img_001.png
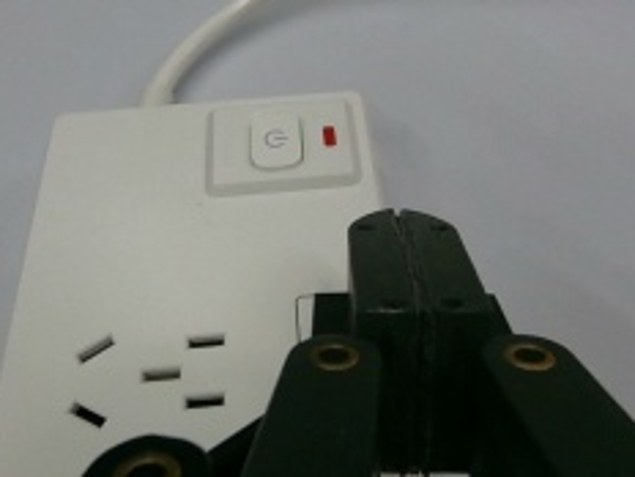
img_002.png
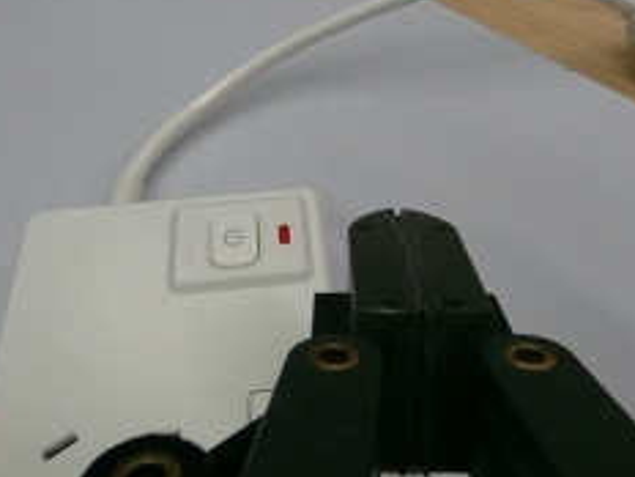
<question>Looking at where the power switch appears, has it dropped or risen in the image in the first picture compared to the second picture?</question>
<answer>Risen.</answer>
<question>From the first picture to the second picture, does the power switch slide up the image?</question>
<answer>No.</answer>
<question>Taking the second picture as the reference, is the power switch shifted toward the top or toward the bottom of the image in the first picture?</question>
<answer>Toward the top.</answer>
